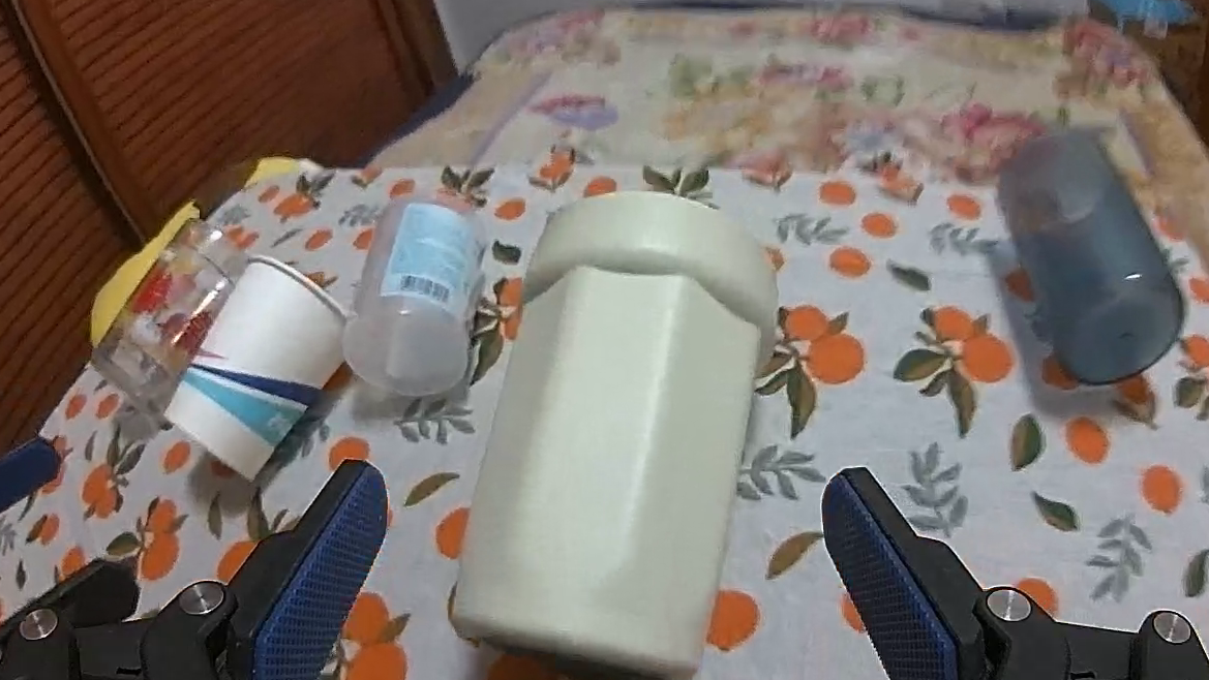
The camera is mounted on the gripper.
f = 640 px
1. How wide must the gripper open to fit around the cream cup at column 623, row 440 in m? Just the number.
0.071
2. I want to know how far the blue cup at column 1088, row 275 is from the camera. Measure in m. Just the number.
0.187
